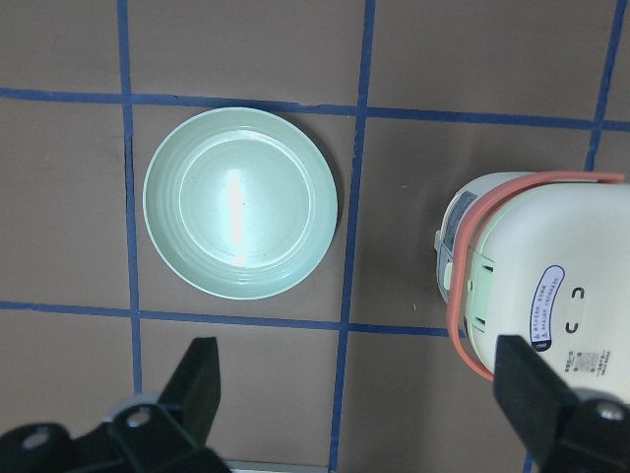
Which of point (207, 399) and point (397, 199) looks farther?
point (397, 199)

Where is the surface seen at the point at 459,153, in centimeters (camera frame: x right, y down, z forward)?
(14.7, -8.7, 47.9)

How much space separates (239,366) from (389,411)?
0.597ft

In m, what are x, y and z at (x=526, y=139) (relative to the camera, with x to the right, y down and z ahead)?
(0.216, -0.101, 0.476)

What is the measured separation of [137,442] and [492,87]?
0.474m

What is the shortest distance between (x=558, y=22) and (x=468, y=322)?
1.072 feet

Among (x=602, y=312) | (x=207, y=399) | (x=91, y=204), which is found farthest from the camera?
(x=91, y=204)

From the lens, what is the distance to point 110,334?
20.57 inches

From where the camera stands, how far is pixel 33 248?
50.7 centimetres

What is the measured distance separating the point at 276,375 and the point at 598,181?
0.379 m

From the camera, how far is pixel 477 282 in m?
0.335

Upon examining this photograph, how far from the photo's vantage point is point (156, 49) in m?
0.468

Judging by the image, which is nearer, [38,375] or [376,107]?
[376,107]

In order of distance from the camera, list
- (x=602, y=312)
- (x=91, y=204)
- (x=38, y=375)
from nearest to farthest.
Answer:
(x=602, y=312), (x=91, y=204), (x=38, y=375)

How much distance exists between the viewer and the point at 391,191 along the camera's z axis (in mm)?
488

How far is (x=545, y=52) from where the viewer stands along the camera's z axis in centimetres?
46.1

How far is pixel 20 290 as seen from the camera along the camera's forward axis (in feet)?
1.691

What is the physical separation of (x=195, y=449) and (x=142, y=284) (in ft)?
1.493

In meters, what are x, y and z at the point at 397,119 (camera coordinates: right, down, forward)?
(0.081, -0.121, 0.475)

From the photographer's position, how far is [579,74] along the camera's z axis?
1.522 ft

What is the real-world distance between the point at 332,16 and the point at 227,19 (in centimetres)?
10.6

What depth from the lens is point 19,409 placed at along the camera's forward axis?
1.773ft

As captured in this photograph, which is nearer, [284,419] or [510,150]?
[510,150]
